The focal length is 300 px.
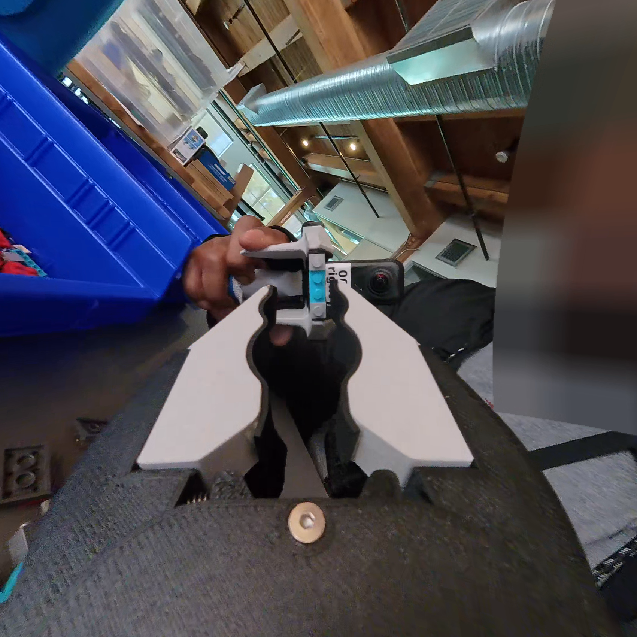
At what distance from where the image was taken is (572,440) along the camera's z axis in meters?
0.276

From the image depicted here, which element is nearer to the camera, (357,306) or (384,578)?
(384,578)

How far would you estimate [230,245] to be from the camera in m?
0.232

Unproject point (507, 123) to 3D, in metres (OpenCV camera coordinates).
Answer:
(1.762, -1.823, 2.901)

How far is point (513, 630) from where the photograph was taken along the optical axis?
0.134 ft

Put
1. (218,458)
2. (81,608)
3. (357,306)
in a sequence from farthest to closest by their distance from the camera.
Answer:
(357,306) > (218,458) > (81,608)

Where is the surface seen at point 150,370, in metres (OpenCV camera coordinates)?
(-0.140, 0.043, 0.244)

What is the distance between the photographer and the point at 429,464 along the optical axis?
0.064 metres

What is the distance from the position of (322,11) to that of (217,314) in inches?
155.72

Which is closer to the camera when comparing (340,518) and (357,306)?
(340,518)

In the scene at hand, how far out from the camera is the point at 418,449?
66 millimetres

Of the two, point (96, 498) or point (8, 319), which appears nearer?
point (96, 498)

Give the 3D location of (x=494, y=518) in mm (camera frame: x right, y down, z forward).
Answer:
(32, 36, 56)

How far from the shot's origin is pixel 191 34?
124.4 centimetres

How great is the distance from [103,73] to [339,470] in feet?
5.278

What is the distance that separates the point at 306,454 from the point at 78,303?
29.2cm

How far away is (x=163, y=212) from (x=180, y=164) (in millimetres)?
1367

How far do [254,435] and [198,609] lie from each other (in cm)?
3.1

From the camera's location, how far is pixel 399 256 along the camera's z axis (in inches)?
184.73

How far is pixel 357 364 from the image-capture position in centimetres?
8.8

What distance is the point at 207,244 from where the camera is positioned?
10.10 inches

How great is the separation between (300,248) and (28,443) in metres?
0.169

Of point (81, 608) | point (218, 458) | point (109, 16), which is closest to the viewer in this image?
point (81, 608)
